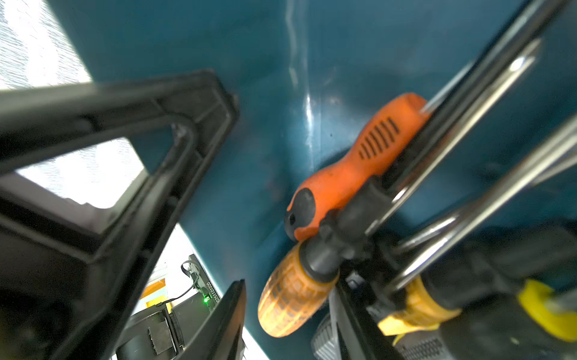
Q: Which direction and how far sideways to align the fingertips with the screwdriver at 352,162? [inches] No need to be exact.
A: right 1
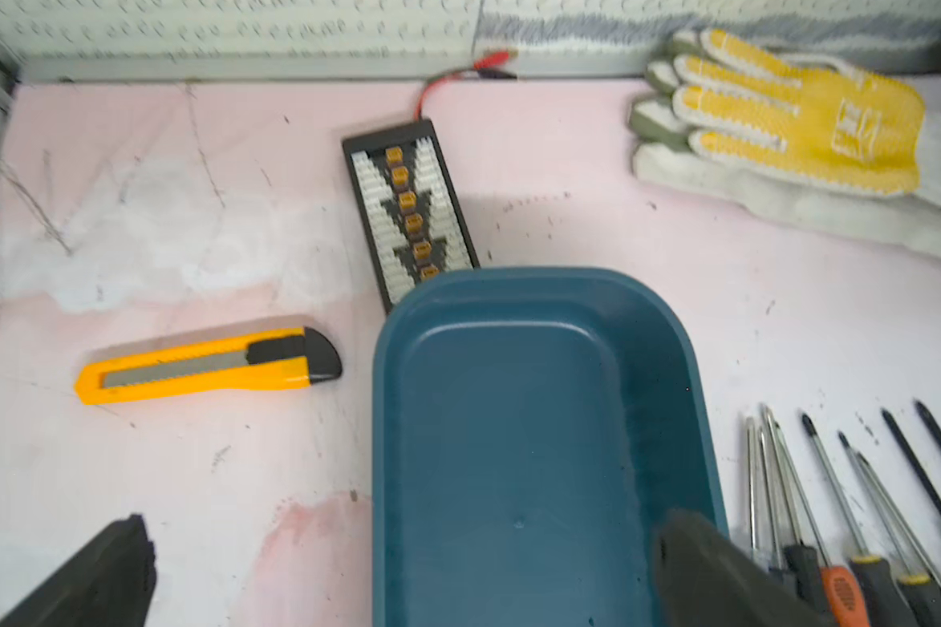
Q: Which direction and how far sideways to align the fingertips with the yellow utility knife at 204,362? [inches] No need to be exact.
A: left 5
